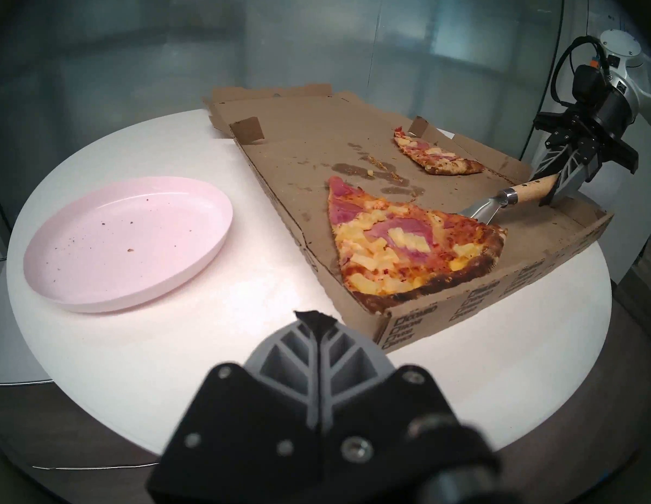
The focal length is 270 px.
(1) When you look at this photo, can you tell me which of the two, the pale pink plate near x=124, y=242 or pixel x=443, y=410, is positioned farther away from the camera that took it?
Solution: The pale pink plate near x=124, y=242
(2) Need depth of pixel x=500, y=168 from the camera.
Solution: 44.8 cm
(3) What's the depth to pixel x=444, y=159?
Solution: 42.0 cm
